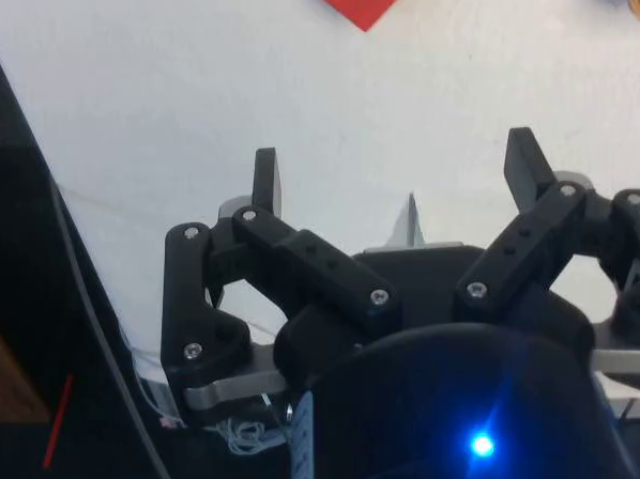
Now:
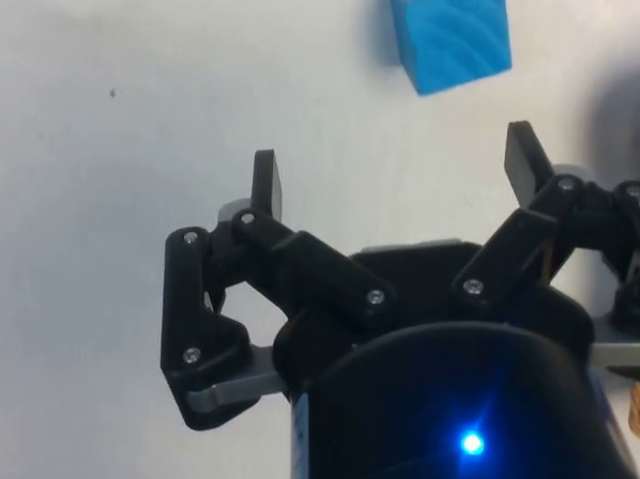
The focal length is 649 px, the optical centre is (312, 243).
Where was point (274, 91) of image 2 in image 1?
out of view
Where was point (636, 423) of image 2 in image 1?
[636, 2]
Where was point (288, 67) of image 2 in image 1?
out of view
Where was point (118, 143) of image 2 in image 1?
out of view
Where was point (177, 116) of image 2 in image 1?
out of view
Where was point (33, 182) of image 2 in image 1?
out of view
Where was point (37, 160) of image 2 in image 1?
out of view
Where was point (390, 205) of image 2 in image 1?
out of view
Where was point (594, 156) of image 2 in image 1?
out of view
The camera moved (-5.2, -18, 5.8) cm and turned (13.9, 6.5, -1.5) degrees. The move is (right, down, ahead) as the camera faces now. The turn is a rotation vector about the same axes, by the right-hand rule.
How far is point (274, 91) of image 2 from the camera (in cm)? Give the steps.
Same point in image 1: out of view, so can't triangulate
Depth ≈ 38.8 cm
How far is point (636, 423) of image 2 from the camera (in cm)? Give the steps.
Same point in image 1: (636, 2)
Lens distortion: small
Corrected for the turn = (636, 2) rotated by (-13.9, -6.5, 1.5) degrees = (538, 183)
Parallax in y = 183 − 423 = -240 px
Pixels from centre = 183 − 243 = -60 px
Depth = (focal length × move down − pixels from centre × move ahead) ÷ parallax = (649 × (-18) − (-60) × 5.8) ÷ (-240) = (-11682 − (-348)) ÷ (-240) = -11334 ÷ (-240) = 47.2 cm
